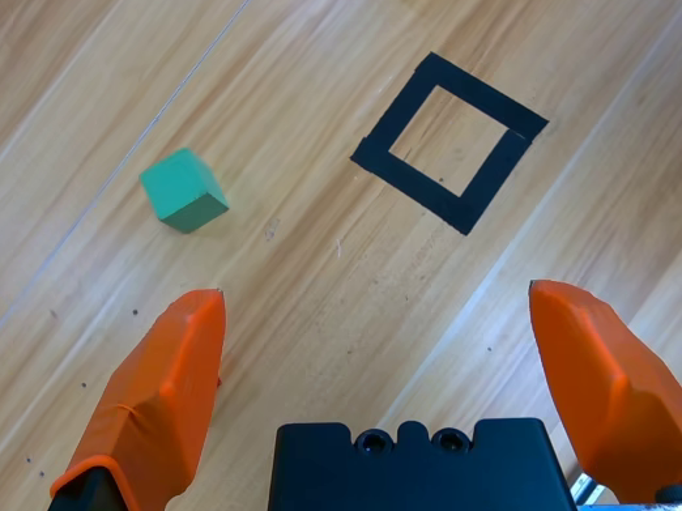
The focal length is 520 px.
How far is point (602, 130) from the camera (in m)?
0.354
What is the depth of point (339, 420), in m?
0.351
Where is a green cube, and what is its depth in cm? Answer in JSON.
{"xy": [180, 184], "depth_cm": 35.6}
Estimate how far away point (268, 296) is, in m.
0.374
